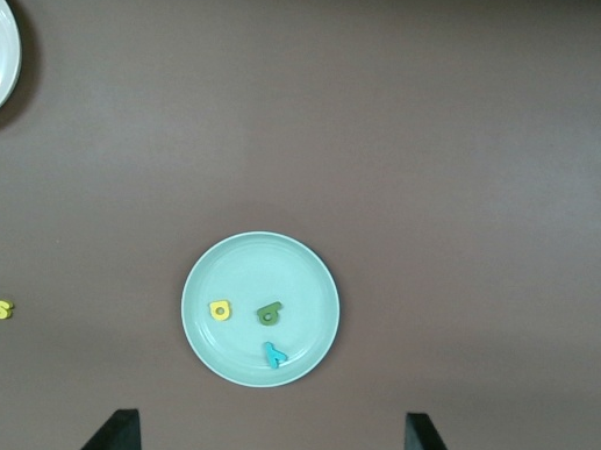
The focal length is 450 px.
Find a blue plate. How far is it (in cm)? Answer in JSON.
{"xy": [260, 302], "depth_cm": 58.3}
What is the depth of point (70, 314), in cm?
59.9
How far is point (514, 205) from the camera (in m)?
0.56
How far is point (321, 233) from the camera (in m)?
0.58
